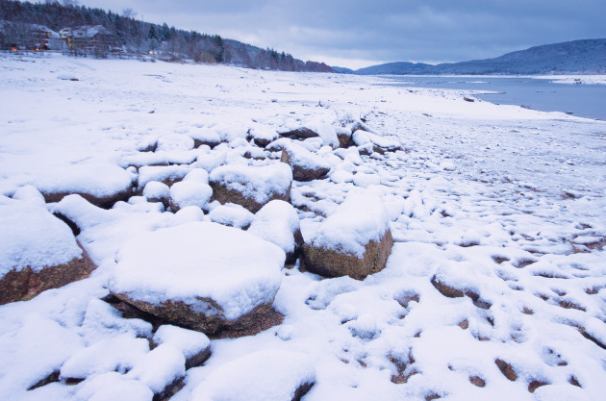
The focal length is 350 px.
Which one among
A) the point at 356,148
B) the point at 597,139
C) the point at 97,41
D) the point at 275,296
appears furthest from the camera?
the point at 97,41

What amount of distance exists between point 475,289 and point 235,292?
2257 millimetres

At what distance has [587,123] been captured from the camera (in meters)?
16.2

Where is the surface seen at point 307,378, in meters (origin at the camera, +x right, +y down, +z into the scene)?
(0.06, 1.12, 2.38)

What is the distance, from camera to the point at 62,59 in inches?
1504

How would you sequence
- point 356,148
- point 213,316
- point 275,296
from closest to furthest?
point 213,316 → point 275,296 → point 356,148

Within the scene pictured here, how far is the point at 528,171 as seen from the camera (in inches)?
303

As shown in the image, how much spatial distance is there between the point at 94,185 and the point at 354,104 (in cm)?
1775

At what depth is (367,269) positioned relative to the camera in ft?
12.0

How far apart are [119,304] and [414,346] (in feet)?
7.72

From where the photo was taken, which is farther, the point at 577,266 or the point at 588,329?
the point at 577,266

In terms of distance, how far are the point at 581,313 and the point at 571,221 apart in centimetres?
267

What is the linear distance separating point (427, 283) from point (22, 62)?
1539 inches

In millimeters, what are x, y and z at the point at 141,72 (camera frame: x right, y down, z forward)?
(-14780, -12319, 33842)

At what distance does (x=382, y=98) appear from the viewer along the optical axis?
26783 mm

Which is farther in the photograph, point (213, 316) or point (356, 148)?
point (356, 148)

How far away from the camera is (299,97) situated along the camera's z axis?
23.4 meters

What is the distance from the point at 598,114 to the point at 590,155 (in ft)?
59.4

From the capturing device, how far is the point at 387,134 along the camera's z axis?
1198 cm

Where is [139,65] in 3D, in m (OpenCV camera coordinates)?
(-17.81, -15.41, 40.21)

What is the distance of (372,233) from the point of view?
3665mm

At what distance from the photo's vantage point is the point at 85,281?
3.38m

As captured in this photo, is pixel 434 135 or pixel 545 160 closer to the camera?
pixel 545 160
